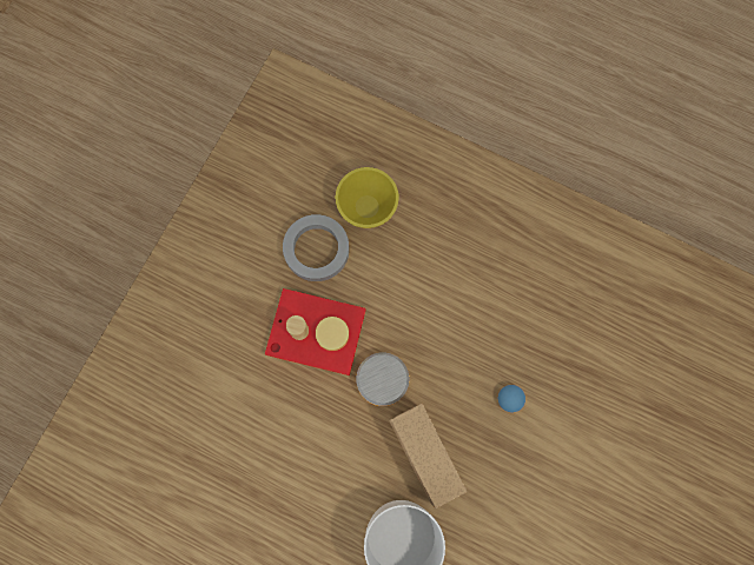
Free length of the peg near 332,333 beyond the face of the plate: 1.7 cm
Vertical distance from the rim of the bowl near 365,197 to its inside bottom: 5.0 cm
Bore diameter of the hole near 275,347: 1.6 cm
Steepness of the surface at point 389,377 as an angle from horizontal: 0°
